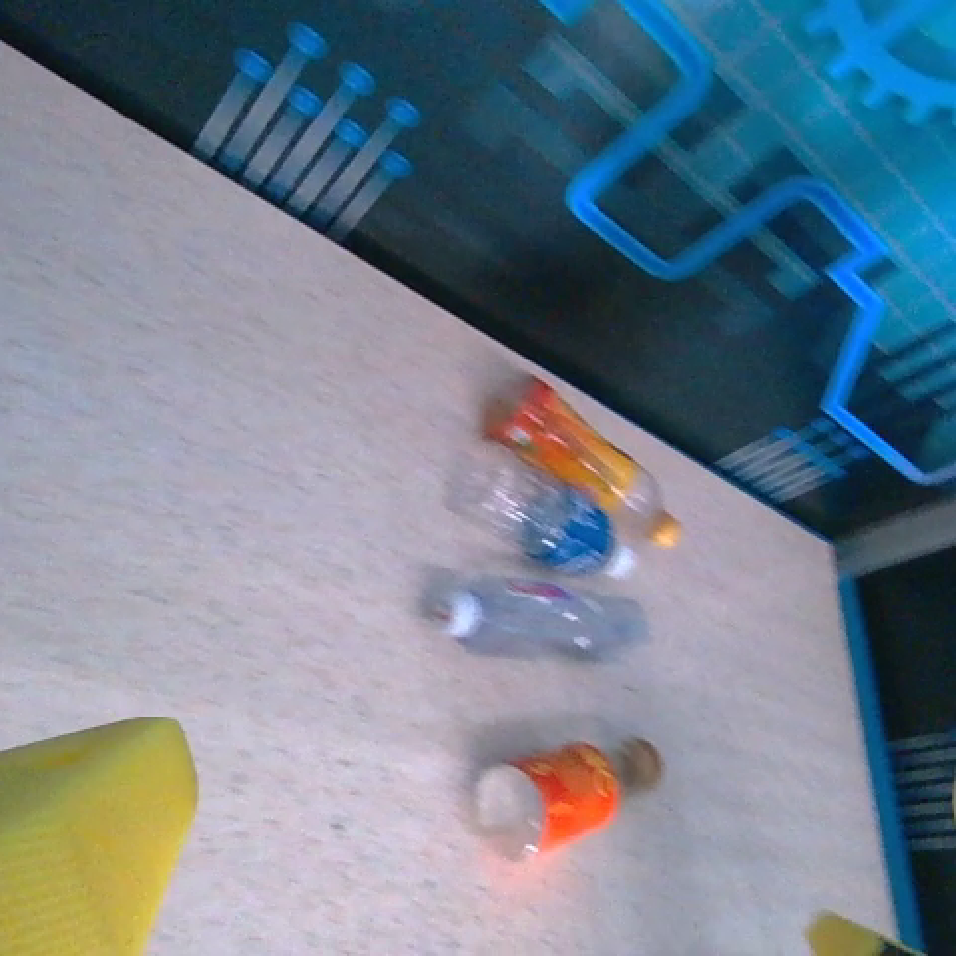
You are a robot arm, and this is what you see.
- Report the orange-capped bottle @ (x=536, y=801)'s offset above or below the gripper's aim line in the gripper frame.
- 0.322 metres down
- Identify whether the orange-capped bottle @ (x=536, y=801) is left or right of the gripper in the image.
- left
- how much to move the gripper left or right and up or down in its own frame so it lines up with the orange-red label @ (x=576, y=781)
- 0.003 metres right / 0.328 metres down
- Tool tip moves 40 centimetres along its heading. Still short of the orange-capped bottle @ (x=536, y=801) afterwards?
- no
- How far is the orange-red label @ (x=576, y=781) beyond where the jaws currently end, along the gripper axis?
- approx. 0.287 metres
